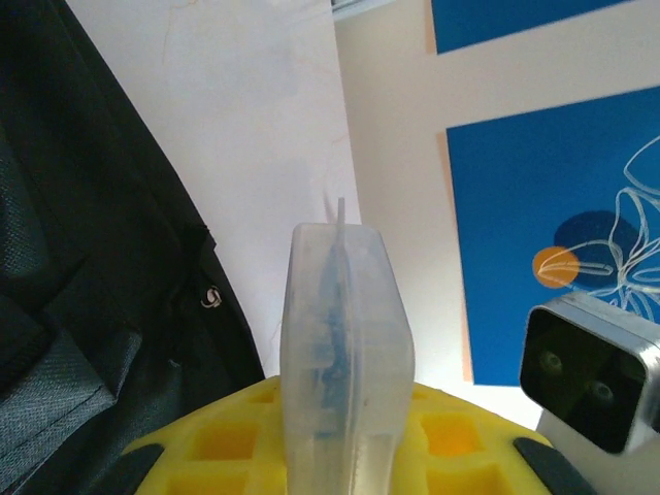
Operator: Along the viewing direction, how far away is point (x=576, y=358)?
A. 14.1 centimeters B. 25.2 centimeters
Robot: A. 14.1 centimeters
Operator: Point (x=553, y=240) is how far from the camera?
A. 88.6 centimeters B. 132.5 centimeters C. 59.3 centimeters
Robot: C. 59.3 centimeters
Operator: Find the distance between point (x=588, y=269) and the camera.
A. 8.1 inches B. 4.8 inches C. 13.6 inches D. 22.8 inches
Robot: D. 22.8 inches
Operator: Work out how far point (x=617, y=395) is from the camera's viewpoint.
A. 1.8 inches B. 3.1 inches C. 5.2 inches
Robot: C. 5.2 inches
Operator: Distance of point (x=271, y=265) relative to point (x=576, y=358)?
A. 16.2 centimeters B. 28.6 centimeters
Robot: B. 28.6 centimeters
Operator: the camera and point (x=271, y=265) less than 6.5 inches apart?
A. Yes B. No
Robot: B. No
